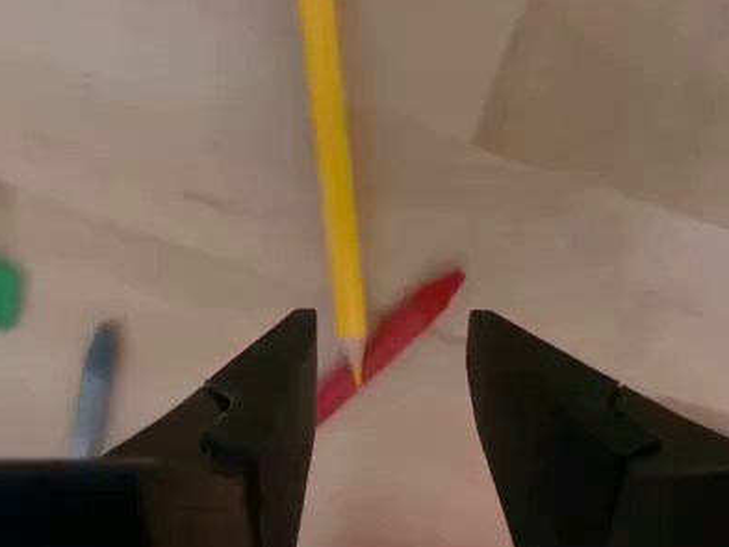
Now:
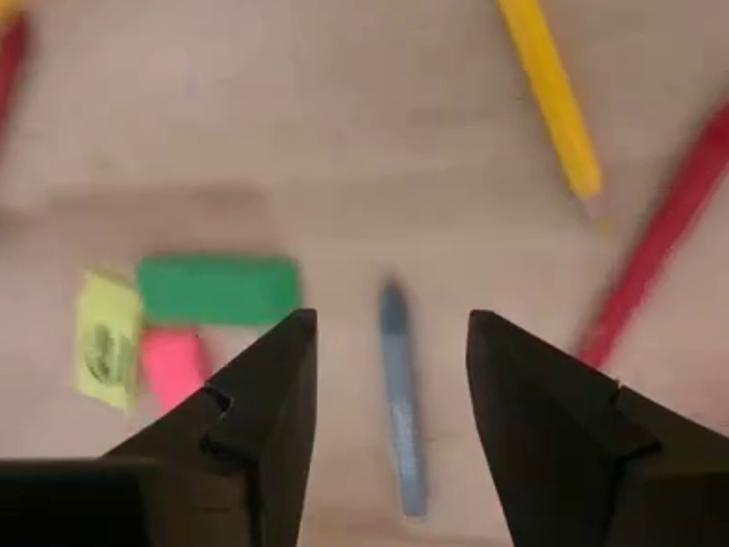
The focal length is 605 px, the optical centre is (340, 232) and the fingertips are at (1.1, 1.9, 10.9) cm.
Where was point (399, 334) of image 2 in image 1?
[101, 376]
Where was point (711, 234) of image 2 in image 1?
[392, 380]
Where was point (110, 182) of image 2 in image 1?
out of view
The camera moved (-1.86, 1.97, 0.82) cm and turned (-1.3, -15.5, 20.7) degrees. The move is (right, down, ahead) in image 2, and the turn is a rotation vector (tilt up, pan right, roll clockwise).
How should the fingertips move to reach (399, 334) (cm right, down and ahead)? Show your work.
Match in image 1: (101, 376)
Lens distortion: small
With the camera's turn undone = (101, 376) rotated by (1.3, 15.5, -20.7) degrees = (332, 397)
Disparity in x = 332 - 399 = -67 px
Pixels from centre = 332 - 340 = -8 px
Depth = (focal length · move right - pixels from centre · move ahead) / disparity = (605 · (-1.86) - (-8) · 0.82) / (-67) = (-1125.3 - (-6.56)) / (-67) = -1118.74 / (-67) = 16.7 cm
Right of the camera = (x - centre x) · depth / focal length = (399 - 340) · 16.7 / 605 = 1.6 cm
Down from the camera = (y - centre y) · depth / focal length = (334 - 232) · 16.7 / 605 = 2.8 cm
Offset = (right, down, depth) - fingertips = (1.6, 2.8, 16.7) - (1.1, 1.9, 10.9) = (0.5, 0.9, 5.8) cm
Would closing now pinch that exact spot? no
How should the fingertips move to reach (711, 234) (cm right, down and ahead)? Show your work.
Match in image 1: (392, 380)
Lens distortion: small
With the camera's turn undone = (392, 380) rotated by (1.3, 15.5, -20.7) degrees = (612, 316)
Disparity in x = 612 - 711 = -99 px
Pixels from centre = 612 - 340 = 272 px
Depth = (focal length · move right - pixels from centre · move ahead) / disparity = (605 · (-1.86) - 272 · 0.82) / (-99) = (-1125.3 - 223.04) / (-99) = -1348.34 / (-99) = 13.6 cm
Right of the camera = (x - centre x) · depth / focal length = (711 - 340) · 13.6 / 605 = 8.3 cm
Down from the camera = (y - centre y) · depth / focal length = (234 - 232) · 13.6 / 605 = 0.0 cm
Offset = (right, down, depth) - fingertips = (8.3, 0.0, 13.6) - (1.1, 1.9, 10.9) = (7.2, -1.9, 2.7) cm
Would closing now pinch that exact spot? no
